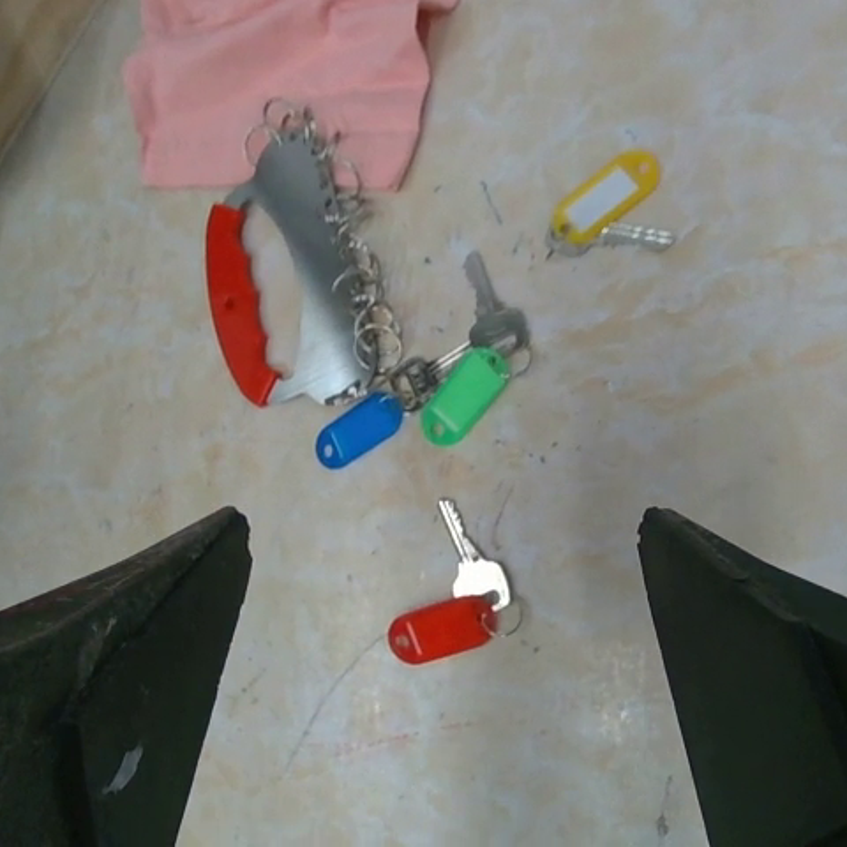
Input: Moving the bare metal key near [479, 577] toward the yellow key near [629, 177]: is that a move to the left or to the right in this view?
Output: right
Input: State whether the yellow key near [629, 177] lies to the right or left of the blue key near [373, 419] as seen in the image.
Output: right
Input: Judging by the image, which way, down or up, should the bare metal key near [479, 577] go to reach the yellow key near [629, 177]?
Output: up
